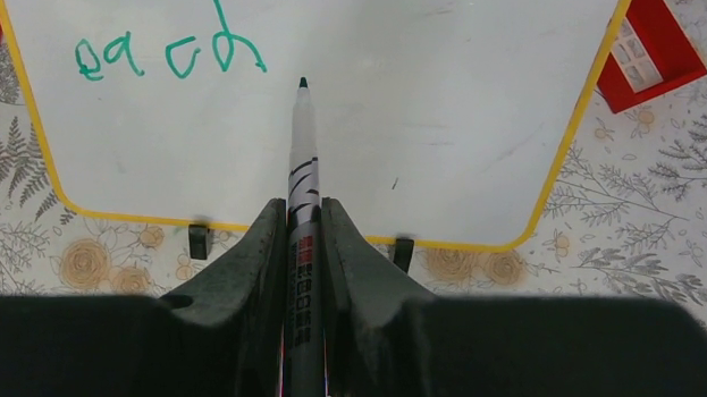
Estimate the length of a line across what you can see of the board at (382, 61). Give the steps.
True span ~ 34.6 cm
Endpoints: (14, 61), (603, 61)
Apparent span = 603 - 14 = 589 px
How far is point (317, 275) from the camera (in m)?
0.12
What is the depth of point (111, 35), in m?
0.29
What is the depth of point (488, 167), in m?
0.31
